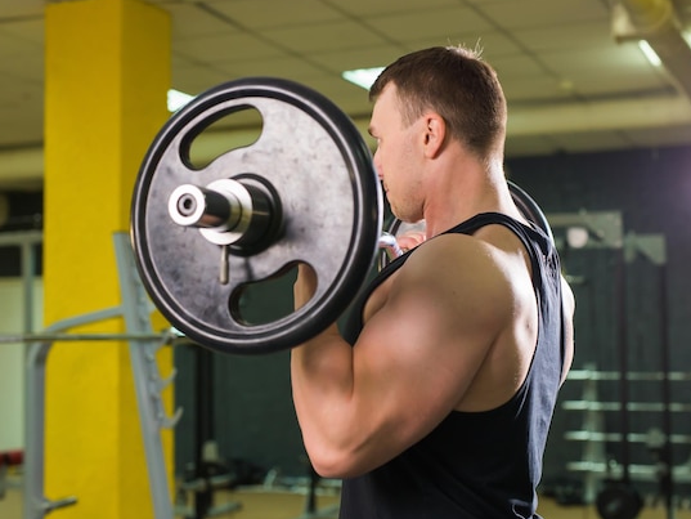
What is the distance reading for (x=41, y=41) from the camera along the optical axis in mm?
4624

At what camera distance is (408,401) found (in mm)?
1004

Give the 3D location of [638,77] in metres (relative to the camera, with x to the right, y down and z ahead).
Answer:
(1.35, -0.84, 4.88)

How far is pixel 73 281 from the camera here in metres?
4.23

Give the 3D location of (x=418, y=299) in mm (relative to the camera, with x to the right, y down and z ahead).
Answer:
(70, 38, 1014)

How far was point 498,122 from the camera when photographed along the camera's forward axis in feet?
3.84

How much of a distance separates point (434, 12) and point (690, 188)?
4.63 feet

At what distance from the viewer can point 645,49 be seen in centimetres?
458

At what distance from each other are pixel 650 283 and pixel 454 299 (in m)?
3.89

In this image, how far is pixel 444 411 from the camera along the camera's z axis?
1.02 metres

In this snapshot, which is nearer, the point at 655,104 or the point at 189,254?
the point at 189,254

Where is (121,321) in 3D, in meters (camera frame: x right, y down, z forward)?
(-0.87, 0.24, 4.14)

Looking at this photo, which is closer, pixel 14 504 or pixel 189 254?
pixel 189 254

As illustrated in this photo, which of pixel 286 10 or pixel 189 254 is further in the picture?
pixel 286 10

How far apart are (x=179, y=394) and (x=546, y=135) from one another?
2.08 meters

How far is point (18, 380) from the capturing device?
5.29 meters

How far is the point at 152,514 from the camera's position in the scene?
13.9 ft

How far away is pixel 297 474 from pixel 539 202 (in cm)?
167

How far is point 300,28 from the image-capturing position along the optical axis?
4.50 m

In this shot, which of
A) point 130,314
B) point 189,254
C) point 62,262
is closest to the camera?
point 189,254

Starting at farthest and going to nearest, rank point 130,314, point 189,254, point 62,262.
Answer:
point 62,262
point 130,314
point 189,254

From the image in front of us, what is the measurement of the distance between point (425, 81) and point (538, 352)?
32 centimetres

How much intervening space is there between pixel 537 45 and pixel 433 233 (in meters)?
3.68
